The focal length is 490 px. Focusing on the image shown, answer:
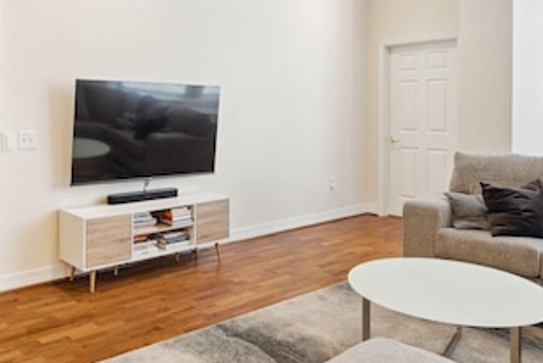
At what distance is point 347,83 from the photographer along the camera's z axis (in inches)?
228

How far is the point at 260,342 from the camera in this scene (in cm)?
279

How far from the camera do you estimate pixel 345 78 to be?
5761mm

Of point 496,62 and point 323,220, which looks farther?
point 323,220

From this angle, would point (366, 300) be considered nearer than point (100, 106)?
Yes

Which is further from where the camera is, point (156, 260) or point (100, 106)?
point (156, 260)

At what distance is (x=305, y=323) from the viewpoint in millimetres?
3074

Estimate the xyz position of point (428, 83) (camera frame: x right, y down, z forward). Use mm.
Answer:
(1718, -1128, 5688)

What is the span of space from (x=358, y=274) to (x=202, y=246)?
1.70 meters

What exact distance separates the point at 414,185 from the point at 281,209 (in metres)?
1.70

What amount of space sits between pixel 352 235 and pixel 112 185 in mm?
2496

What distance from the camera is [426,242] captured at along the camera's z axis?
12.0 feet

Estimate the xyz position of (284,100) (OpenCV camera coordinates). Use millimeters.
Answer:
(115, -845, 5064)

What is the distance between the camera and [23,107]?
3166 mm

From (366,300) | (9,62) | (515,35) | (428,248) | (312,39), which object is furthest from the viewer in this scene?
(312,39)

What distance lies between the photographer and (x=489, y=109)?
15.3 feet

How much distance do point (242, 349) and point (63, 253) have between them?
1548mm

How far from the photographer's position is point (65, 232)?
11.2 feet

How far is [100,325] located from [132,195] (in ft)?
3.73

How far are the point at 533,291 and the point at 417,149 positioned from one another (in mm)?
3465

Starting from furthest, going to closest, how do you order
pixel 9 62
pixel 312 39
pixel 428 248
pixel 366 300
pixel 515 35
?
pixel 312 39 > pixel 515 35 > pixel 428 248 > pixel 9 62 > pixel 366 300

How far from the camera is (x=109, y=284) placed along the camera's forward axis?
3531mm

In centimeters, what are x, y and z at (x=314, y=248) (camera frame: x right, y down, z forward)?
(35, 57, 467)
